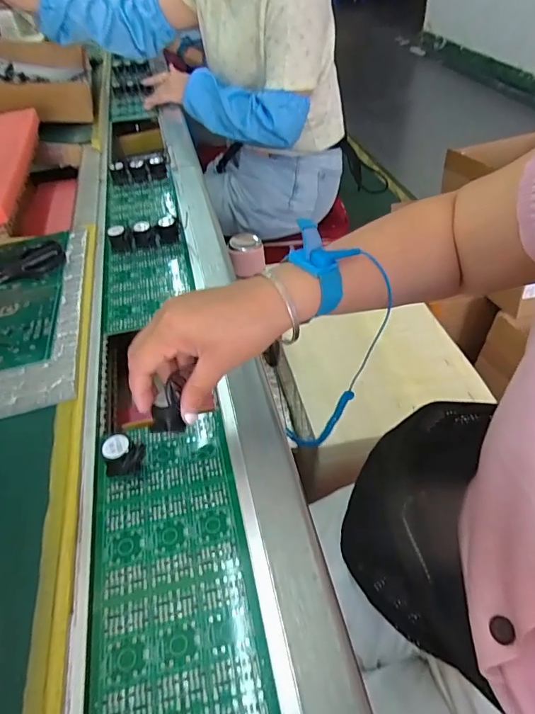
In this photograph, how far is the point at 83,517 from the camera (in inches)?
12.97

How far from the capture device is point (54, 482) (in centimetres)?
33.7

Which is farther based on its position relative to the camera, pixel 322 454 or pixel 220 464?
pixel 322 454

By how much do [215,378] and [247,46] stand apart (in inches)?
33.58

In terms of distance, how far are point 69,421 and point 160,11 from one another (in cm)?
109.7

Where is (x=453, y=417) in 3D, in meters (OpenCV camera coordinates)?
(0.190, 0.062, 0.452)

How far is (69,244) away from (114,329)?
166 mm

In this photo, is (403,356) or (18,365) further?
(403,356)

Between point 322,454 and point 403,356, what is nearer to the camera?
point 322,454

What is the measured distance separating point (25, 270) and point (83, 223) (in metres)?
0.13

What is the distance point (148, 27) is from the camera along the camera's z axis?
1080 mm

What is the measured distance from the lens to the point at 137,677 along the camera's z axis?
0.862 feet

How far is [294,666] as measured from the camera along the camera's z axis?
0.25 m

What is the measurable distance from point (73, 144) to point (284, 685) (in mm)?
905

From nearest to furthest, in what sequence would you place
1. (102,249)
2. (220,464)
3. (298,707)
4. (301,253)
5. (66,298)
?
(298,707)
(301,253)
(220,464)
(66,298)
(102,249)

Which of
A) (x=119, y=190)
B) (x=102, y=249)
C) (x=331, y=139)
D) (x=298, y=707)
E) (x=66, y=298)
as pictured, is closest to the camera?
(x=298, y=707)

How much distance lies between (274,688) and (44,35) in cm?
132.0

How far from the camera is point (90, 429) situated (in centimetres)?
38.6

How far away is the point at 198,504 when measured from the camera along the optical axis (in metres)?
0.34

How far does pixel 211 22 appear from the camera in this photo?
948 millimetres

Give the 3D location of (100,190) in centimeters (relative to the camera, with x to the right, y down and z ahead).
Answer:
(-26.5, -26.5, 70.2)

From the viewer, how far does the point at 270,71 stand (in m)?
0.84

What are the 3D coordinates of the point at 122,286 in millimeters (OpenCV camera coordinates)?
(-176, -86, 537)
